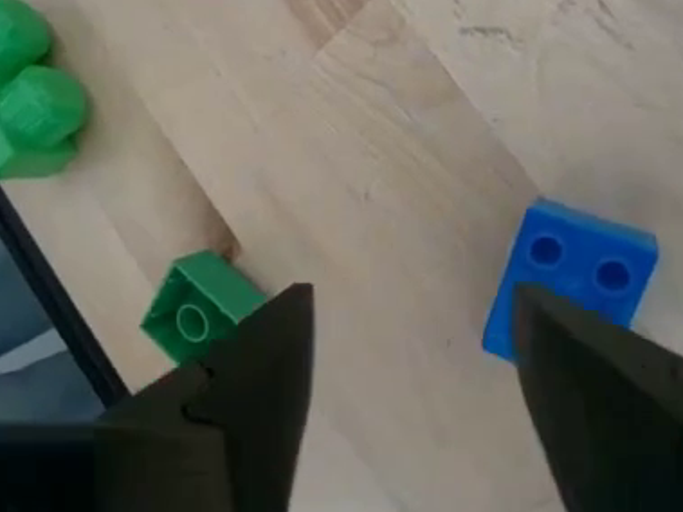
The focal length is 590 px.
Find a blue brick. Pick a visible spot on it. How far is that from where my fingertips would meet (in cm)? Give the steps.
Where the fingertips would meet: pixel (411, 305), depth: about 10.9 cm
Blue brick: pixel (579, 255), depth: about 14.0 cm
Ahead = object depth - fingertip depth = 14.0 - 10.9 = 3.1 cm
Right of the fingertips: about 4.3 cm
Down from the fingertips: about -0.7 cm
Straight-line distance = sqrt(ahead^2 + right^2 + down^2) = sqrt(3.1^2 + 4.3^2 + (-0.7)^2) = 5.3 cm
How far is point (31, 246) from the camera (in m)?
0.253
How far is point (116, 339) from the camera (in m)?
0.244
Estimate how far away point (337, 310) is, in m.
0.195
